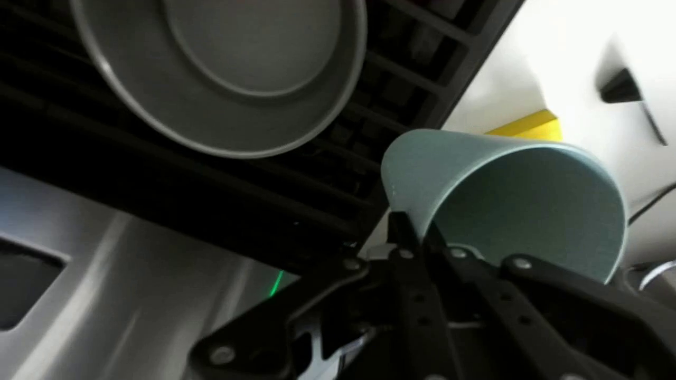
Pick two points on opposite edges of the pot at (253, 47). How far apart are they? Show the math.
Real size ≈ 17.7 cm
Edges: (104, 79), (357, 79)
Size in the image = 357 - 104 = 253 px
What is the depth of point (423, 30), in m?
0.38
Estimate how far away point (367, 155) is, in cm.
44.2
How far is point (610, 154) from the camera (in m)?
0.43
